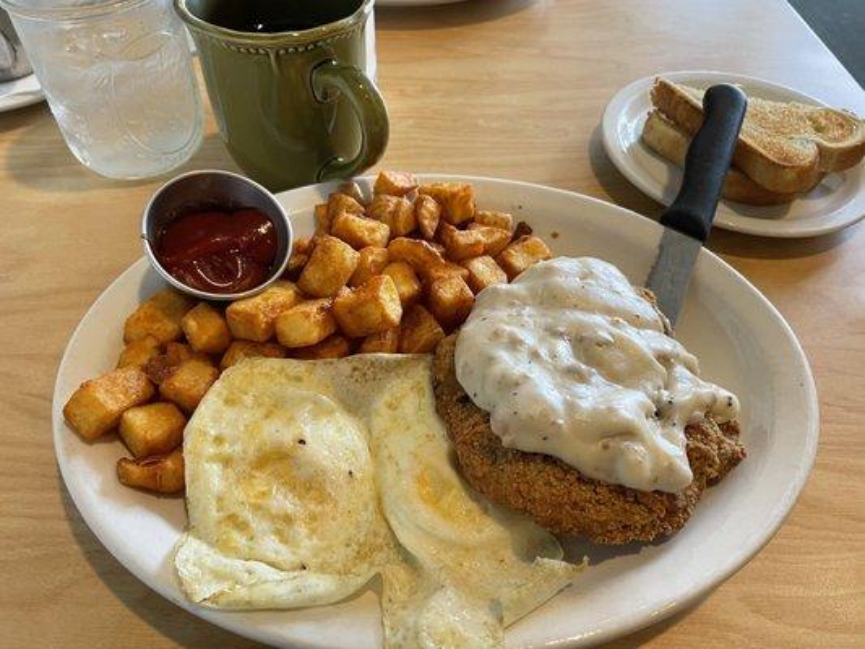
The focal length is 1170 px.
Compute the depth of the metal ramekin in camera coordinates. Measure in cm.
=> 52.1 cm
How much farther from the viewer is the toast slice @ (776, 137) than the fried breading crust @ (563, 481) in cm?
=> 18.2 cm
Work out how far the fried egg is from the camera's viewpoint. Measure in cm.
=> 44.8 cm
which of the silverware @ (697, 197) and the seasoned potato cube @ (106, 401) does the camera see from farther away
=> the silverware
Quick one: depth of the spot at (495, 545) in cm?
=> 43.9 cm
